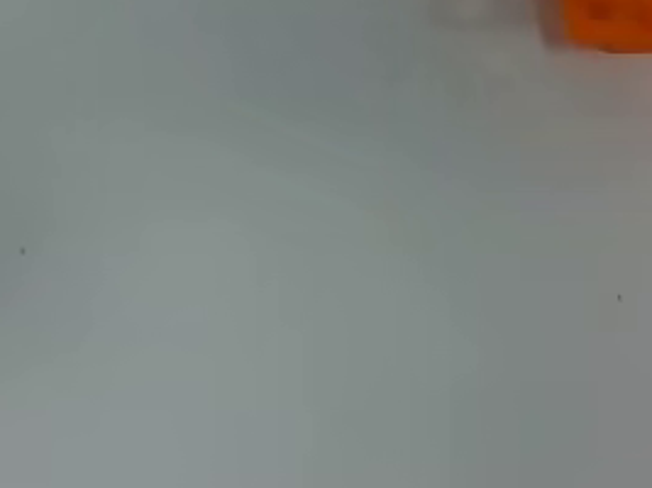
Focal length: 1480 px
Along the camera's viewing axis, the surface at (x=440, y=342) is 39.1 cm out.
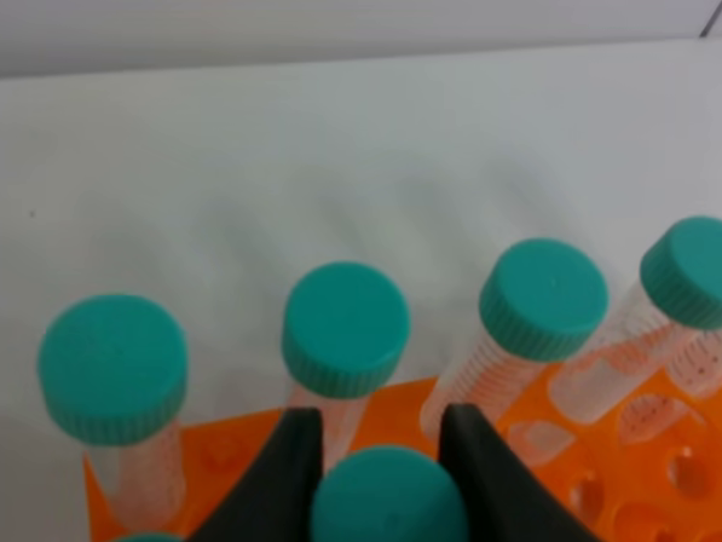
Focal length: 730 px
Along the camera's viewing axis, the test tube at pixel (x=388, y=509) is 9.5 cm out.
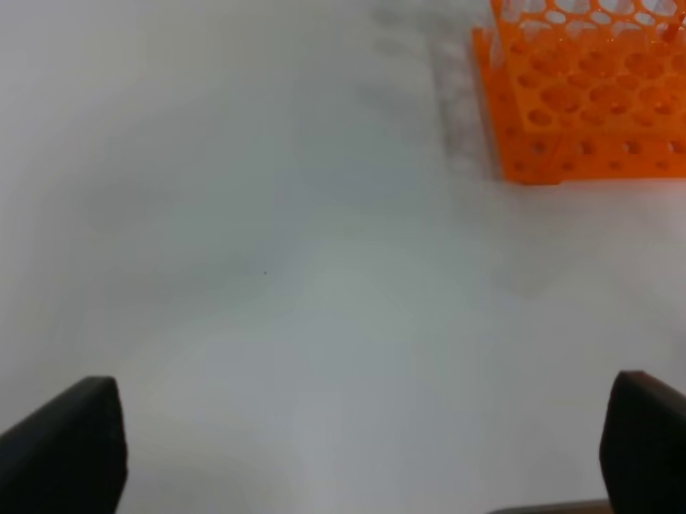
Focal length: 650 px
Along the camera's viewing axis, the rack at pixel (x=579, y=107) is 42.4 cm out.
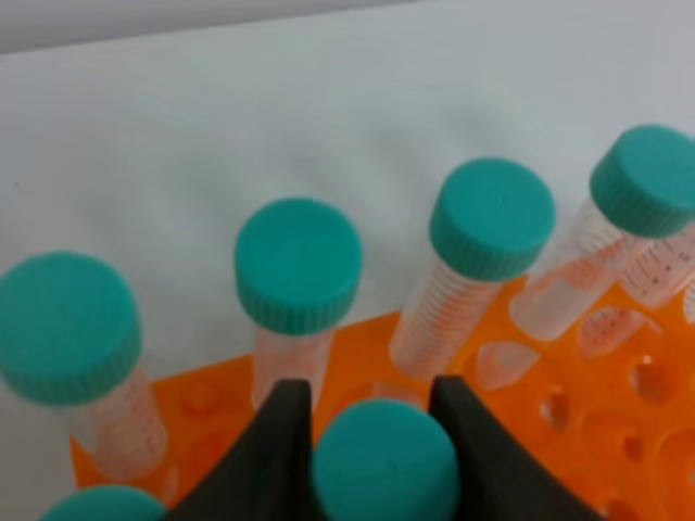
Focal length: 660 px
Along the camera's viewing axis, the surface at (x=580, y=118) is 30.9 cm out.
